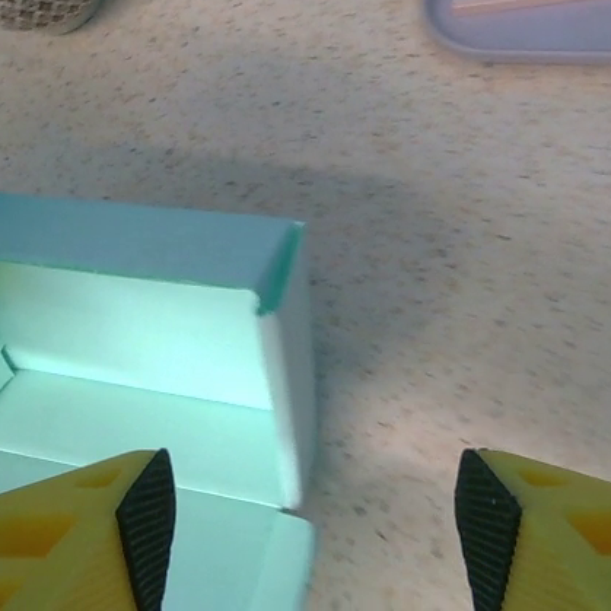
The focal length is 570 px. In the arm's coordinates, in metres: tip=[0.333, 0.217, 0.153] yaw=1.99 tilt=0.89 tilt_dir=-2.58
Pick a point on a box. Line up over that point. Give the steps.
Box: pixel (133, 327)
Going straight down, the gripper lands at: (384, 502)
Gap right in the picture ~ -0.092 m
Gap up in the picture ~ 0.065 m
Picture right, in the arm's axes = (cos(yaw), sin(yaw)) = (cos(1.99), sin(1.99)) = (-0.407, 0.913)
Picture up, in the arm's axes = (-sin(yaw), cos(yaw)) = (-0.913, -0.407)
Move = gap right * picture right + gap up * picture up = -0.092 * (-0.407, 0.913) + 0.065 * (-0.913, -0.407) = (-0.022, -0.110) m
Target = tip + move = (0.333, 0.217) + (-0.022, -0.110) = (0.311, 0.107) m
Distance to move = sqrt((-0.022)**2 + (-0.110)**2) = 0.112 m
Lined up before moving (within 0.02 m)? 0.112 >= 0.02, so no
